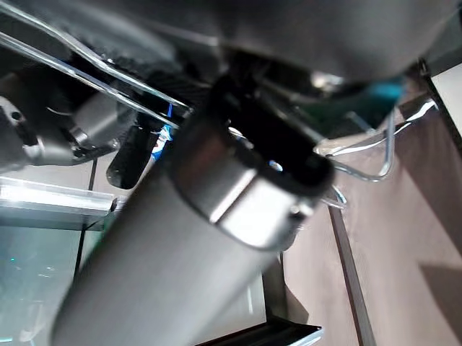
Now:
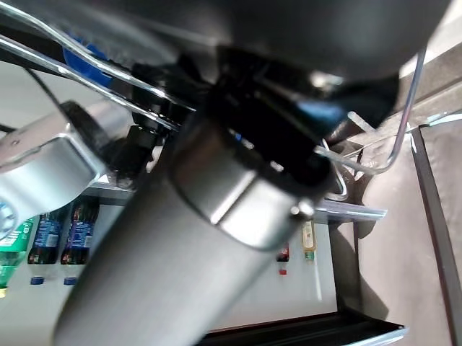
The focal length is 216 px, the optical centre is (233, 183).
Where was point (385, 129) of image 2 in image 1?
hidden
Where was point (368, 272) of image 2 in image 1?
[291, 281]
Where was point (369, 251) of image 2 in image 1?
[292, 262]
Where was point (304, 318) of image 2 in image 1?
[237, 333]
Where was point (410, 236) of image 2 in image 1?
[322, 246]
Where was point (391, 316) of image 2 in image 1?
[311, 319]
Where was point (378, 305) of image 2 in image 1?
[300, 310]
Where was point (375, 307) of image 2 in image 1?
[297, 312]
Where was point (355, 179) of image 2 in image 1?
hidden
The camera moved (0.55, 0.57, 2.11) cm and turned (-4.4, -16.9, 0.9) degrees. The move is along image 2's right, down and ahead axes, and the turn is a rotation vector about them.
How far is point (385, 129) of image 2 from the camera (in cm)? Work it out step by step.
Match in image 1: hidden, so can't triangulate
Estimated depth ≈ 78.6 cm
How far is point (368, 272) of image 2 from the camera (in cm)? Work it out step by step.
Match in image 1: (291, 281)
Lens distortion: small
Without the rotation = (291, 281) rotated by (4.4, 16.9, -0.9) degrees = (366, 272)
Parallax in x = 366 − 368 = -2 px, too small to triangulate
Estimated depth ≈ 90.9 cm
